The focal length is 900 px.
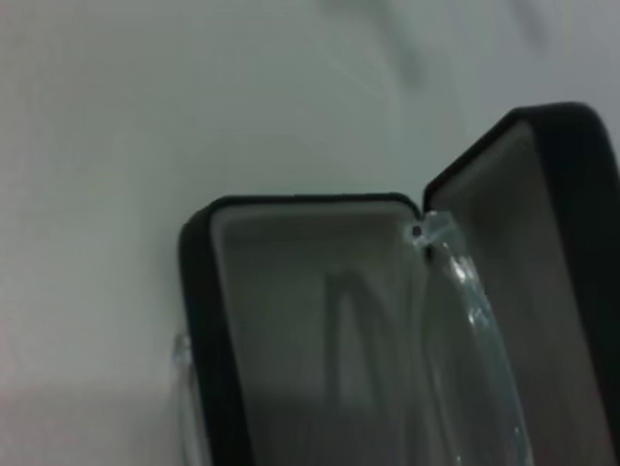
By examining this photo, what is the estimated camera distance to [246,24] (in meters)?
0.25

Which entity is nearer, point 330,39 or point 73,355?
point 73,355

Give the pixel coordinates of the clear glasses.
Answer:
(473, 374)

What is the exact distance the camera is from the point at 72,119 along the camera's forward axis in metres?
0.21

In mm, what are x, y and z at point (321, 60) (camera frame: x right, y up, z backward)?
(4, 51, -266)

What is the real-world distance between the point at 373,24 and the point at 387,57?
0.037 ft

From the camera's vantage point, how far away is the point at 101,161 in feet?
0.71

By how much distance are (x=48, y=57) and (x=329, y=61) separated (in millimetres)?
86

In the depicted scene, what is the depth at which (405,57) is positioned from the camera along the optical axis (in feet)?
0.93

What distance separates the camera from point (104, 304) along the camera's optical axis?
20.5cm

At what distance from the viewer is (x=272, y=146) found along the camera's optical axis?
245mm

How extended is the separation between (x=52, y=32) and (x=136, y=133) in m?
0.03

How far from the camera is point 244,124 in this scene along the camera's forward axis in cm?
24.3

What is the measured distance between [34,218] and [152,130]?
40mm

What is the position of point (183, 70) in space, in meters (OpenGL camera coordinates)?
(-0.033, 0.043, -0.237)

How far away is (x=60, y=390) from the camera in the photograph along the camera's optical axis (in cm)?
19.3

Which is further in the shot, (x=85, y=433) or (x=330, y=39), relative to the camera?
(x=330, y=39)
